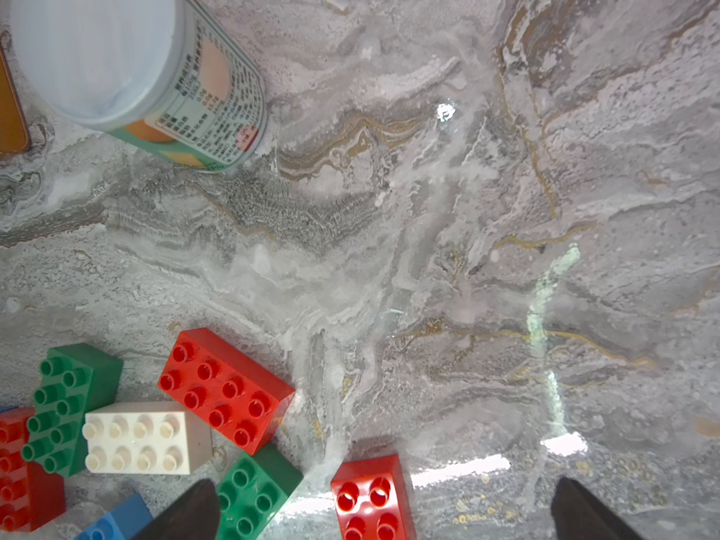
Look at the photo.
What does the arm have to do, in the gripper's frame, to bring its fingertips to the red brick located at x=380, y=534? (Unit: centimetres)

0.2 cm to the left, 7.3 cm down, 3.7 cm forward.

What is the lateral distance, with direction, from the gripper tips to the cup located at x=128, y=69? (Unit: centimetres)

9.1 cm to the left.

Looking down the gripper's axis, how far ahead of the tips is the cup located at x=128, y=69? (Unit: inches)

3.1 in.

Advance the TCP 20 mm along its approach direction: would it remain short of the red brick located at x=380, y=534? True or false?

True.

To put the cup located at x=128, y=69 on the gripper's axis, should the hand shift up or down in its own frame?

Up.

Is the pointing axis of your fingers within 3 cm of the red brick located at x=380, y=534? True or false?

False.

